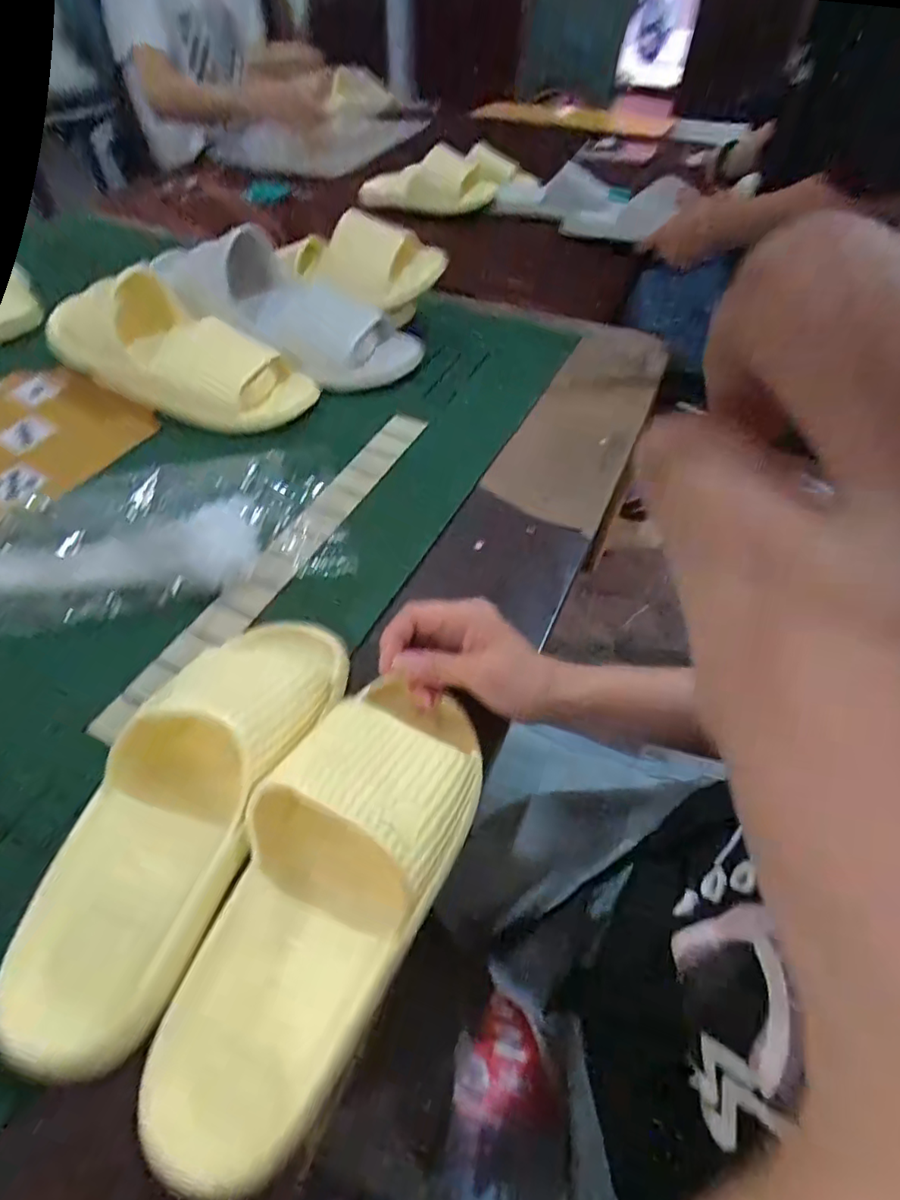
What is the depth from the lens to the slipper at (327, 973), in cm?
27.5
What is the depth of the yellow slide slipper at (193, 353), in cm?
55.1
